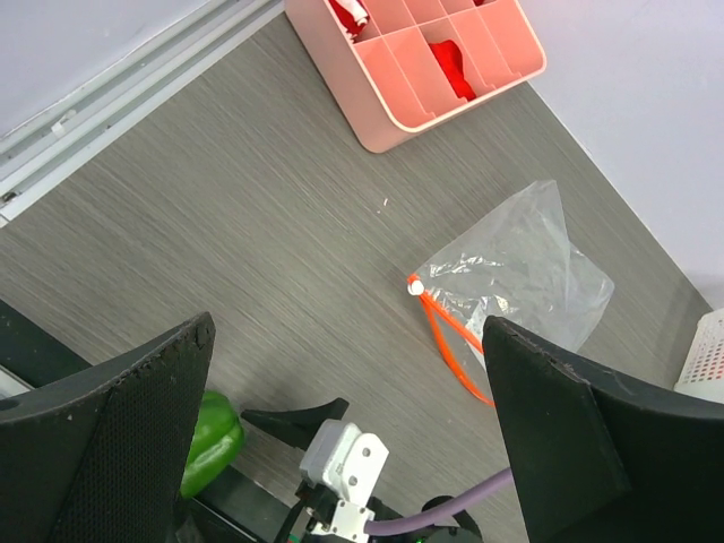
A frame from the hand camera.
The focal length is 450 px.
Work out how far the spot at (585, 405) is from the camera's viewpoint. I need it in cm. roughly 8.7 cm
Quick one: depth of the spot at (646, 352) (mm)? roughly 721 mm
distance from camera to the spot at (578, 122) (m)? roughly 0.724 m
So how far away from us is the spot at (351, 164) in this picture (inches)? roughly 20.9 in
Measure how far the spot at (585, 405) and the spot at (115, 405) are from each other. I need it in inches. roughly 3.7 in
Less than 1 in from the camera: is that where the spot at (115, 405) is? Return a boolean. false
